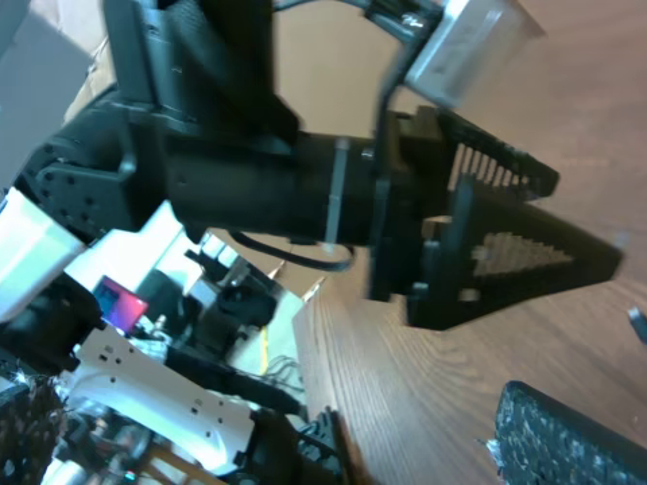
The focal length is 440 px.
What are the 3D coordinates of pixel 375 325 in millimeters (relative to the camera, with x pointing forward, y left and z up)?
(726, -83, -135)

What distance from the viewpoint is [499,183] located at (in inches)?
10.04

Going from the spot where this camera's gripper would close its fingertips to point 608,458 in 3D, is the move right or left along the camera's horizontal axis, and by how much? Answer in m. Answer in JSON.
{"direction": "right", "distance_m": 0.050}

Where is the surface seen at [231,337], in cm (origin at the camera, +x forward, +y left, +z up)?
(359.2, 77.1, -78.8)

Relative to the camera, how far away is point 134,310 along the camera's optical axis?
8.380 ft

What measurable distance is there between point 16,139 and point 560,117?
3905 millimetres

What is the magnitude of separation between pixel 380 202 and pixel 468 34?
0.07 metres

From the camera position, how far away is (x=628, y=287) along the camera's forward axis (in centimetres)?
42.1

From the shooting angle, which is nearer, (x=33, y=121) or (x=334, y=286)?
(x=334, y=286)

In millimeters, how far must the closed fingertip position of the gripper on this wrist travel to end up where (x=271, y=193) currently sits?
125

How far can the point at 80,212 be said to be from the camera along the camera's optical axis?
0.740ft

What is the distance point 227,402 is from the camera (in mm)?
468

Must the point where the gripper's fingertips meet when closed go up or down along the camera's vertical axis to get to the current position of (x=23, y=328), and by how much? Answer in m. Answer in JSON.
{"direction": "down", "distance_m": 0.041}

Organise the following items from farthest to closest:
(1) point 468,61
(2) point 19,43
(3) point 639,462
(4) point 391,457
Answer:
(2) point 19,43
(4) point 391,457
(1) point 468,61
(3) point 639,462

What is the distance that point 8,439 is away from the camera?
70 mm

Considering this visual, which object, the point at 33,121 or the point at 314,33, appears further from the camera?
the point at 33,121

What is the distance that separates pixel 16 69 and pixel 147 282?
6.370 ft

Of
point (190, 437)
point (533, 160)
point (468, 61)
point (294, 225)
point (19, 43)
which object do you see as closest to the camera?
point (468, 61)

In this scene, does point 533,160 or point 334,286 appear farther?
point 334,286

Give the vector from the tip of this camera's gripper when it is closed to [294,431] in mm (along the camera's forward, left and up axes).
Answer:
(403, 25, -181)

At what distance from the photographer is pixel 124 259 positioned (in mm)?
3403

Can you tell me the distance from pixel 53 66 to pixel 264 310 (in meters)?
2.55

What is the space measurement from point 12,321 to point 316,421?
1.424 ft

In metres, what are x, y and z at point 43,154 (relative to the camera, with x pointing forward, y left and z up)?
(0.210, 0.142, 0.045)

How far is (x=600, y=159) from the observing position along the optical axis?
1.820 feet

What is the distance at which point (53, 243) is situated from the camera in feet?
0.87

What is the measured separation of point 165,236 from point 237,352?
44.49 inches
